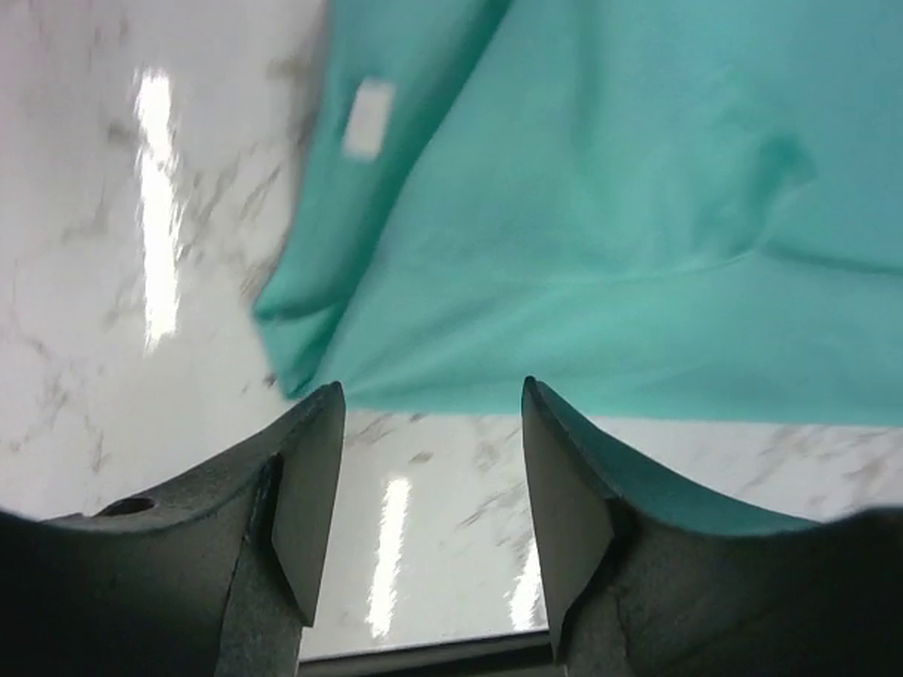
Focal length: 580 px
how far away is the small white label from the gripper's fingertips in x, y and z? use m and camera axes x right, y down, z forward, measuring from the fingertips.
(-0.025, -0.092, 0.069)

